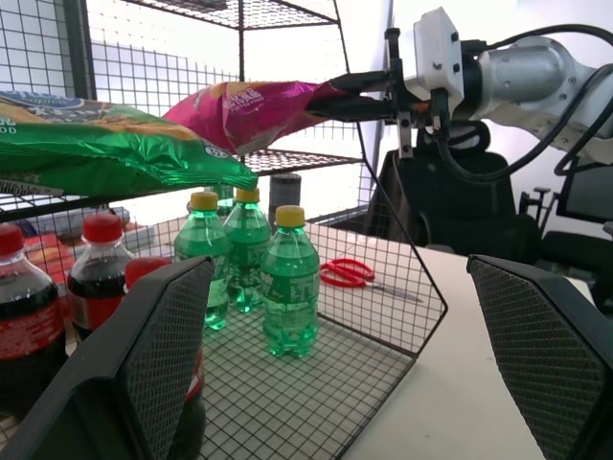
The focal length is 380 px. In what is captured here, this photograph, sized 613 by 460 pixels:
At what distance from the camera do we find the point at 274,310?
0.39 m

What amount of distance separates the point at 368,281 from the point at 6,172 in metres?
0.51

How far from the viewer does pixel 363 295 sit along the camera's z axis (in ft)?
1.81

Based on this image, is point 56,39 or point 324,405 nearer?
point 324,405

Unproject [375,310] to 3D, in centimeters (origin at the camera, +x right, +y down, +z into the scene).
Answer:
(9.3, 10.7, 50.7)

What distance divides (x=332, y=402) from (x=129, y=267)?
0.22 metres

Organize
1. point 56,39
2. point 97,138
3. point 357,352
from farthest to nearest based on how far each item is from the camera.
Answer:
point 56,39 → point 357,352 → point 97,138

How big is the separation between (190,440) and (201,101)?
0.26 metres

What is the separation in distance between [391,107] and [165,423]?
290 millimetres

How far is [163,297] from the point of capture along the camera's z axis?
0.07 meters

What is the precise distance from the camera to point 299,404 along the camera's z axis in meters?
0.34

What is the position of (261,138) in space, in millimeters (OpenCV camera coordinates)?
(-38, -77, 313)

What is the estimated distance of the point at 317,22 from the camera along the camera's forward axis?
43.9cm

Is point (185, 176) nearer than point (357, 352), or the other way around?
point (185, 176)

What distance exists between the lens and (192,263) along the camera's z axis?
0.09 metres

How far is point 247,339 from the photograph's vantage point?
1.406ft

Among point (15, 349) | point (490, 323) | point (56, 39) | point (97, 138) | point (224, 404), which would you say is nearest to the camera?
point (490, 323)

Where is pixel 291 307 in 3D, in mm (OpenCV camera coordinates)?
(-15, 77, 385)

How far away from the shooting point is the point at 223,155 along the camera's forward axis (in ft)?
0.66

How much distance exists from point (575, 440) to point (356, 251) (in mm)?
653

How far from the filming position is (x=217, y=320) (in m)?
0.44

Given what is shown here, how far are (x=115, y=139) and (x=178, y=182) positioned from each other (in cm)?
3.3

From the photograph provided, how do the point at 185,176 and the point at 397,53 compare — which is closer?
the point at 185,176
